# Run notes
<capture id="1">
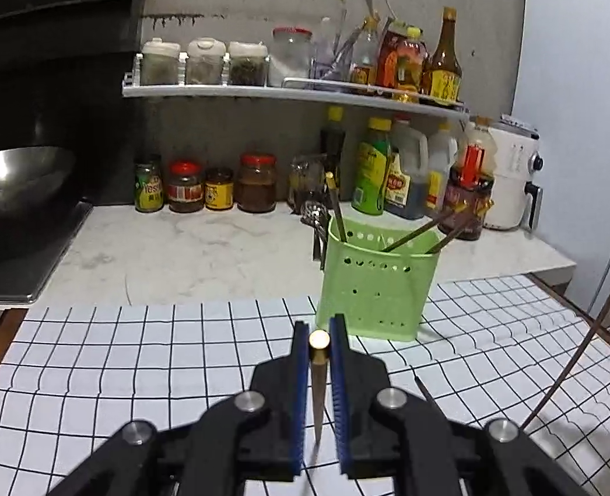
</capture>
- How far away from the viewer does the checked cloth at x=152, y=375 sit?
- The checked cloth at x=152, y=375 sits about 354 millimetres away.
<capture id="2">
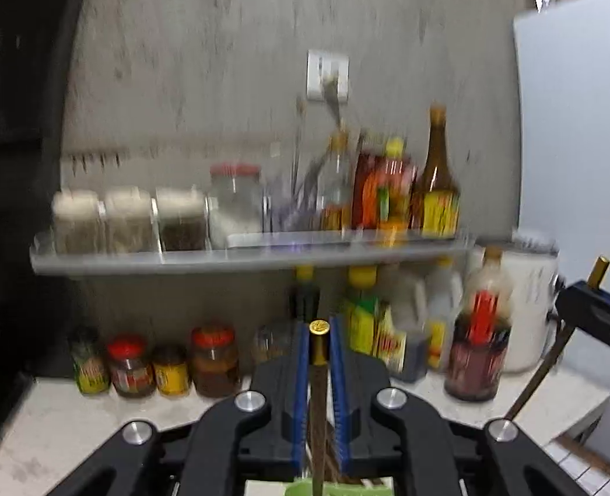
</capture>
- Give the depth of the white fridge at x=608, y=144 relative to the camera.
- Roughly 557 millimetres from the viewpoint.
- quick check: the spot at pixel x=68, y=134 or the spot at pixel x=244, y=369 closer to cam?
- The closer one is the spot at pixel x=68, y=134.
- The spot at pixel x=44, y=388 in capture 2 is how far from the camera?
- Maybe 562 millimetres.
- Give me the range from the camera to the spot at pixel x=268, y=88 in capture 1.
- Close to 664 millimetres.
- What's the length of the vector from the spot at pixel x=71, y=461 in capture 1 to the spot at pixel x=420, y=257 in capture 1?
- Best guess: 434 millimetres.
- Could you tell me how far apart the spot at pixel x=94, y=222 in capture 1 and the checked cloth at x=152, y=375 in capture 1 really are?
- My estimate is 505 millimetres.
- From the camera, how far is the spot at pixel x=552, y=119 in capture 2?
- Depth: 704 millimetres.
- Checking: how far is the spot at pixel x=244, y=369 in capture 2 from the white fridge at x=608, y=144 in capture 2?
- My estimate is 939 millimetres.
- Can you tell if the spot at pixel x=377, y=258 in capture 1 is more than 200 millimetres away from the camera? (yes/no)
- Yes
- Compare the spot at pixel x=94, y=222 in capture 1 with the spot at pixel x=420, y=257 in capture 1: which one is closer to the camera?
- It's the spot at pixel x=420, y=257 in capture 1.
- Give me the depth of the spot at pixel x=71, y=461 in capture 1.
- Its depth is about 235 millimetres.
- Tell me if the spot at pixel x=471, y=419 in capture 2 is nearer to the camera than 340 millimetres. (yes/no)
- No
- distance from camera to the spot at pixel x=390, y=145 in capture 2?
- 624 millimetres, roughly.
